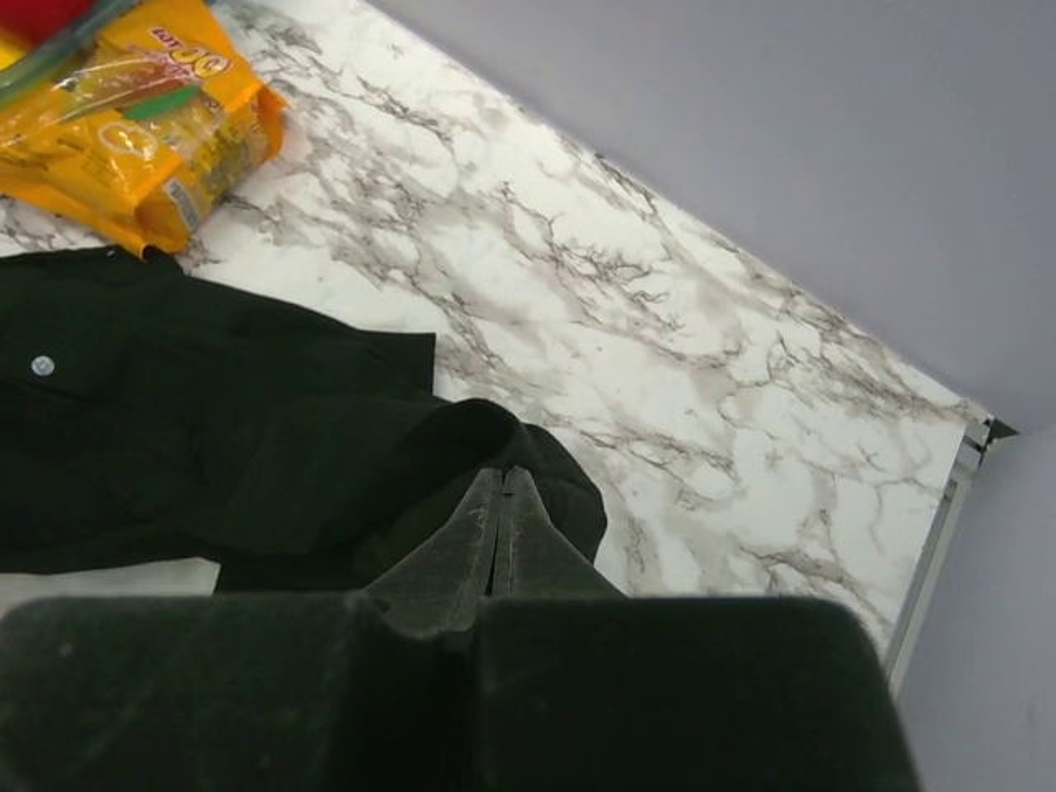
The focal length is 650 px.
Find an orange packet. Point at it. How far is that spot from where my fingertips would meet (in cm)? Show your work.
Where the fingertips would meet: at (506, 485), depth ~ 14.9 cm
Orange packet: at (134, 144), depth ~ 43.6 cm
Ahead = object depth - fingertip depth = 43.6 - 14.9 = 28.7 cm
Right of the fingertips ~ -26.5 cm
Down from the fingertips ~ -19.3 cm
Distance = sqrt(ahead**2 + right**2 + down**2) = sqrt(28.7**2 + (-26.5)**2 + (-19.3)**2) = 43.6 cm
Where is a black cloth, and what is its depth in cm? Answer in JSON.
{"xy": [185, 416], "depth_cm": 43.3}
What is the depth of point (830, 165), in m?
0.482
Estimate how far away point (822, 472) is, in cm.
53.0
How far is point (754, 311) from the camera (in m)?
0.570
